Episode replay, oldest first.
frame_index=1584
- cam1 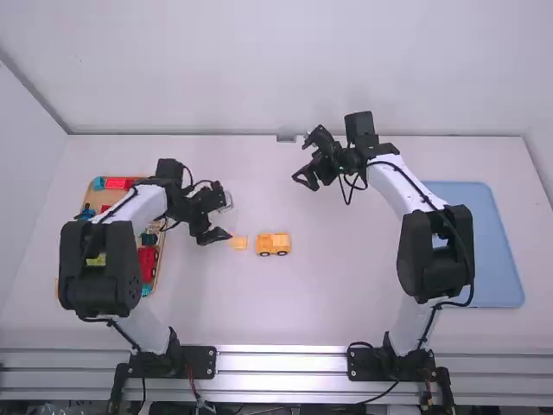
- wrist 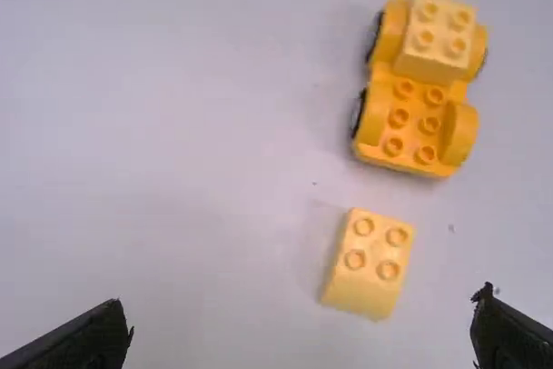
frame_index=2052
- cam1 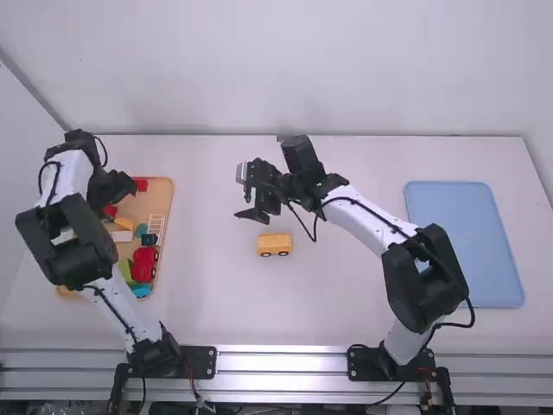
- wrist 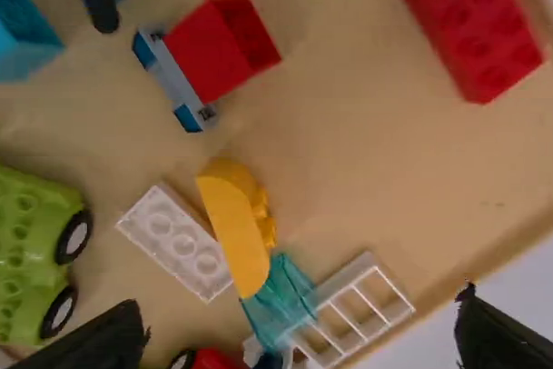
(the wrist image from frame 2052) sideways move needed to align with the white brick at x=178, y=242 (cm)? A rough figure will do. Left 6 cm
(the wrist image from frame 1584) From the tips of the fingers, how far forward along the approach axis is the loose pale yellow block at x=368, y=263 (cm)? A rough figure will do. About 6 cm
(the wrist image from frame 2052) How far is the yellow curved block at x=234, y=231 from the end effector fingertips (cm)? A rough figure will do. About 7 cm
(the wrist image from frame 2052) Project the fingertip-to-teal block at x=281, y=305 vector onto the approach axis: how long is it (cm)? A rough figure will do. About 7 cm
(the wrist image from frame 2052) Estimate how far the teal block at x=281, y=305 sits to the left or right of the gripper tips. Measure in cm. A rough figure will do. Left 1 cm
